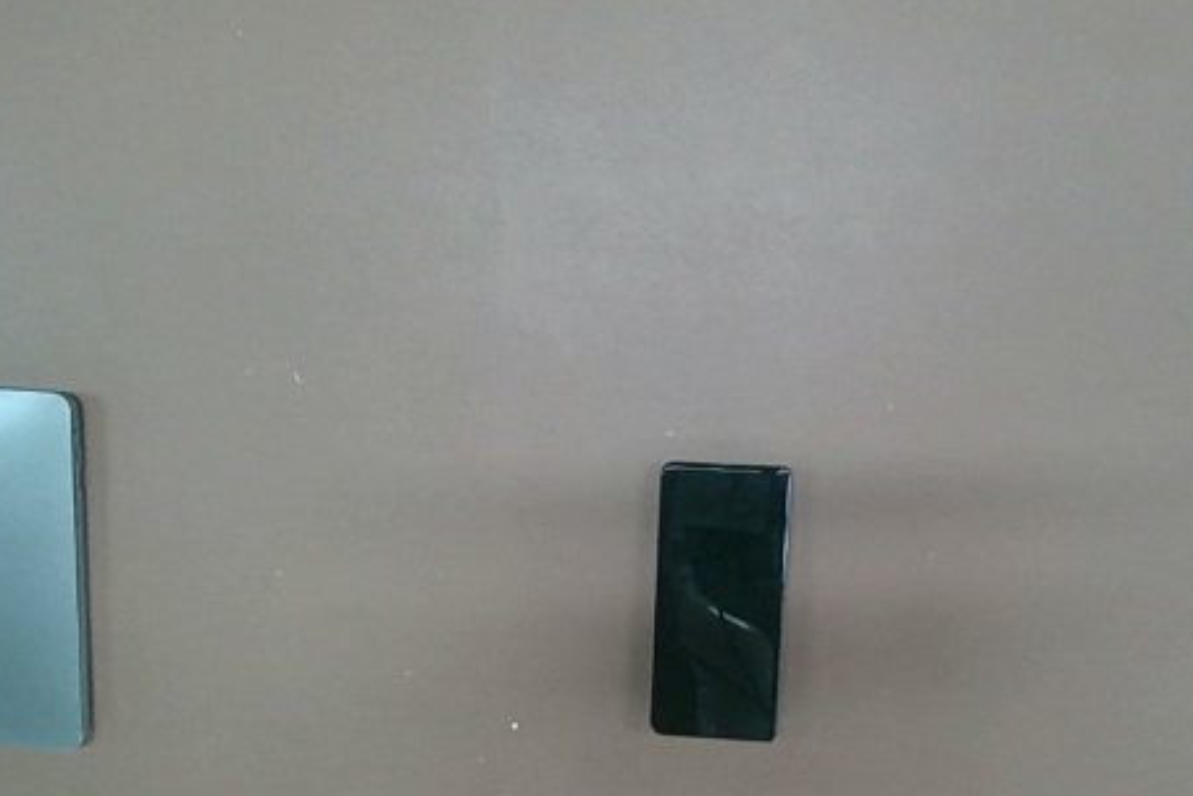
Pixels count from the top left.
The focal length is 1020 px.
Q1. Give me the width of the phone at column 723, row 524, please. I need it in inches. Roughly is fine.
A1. It measures about 3 inches.

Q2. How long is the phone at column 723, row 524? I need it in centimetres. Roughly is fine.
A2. It's 15 centimetres long.

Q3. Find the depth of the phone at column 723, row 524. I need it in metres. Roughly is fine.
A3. About 0.56 metres.

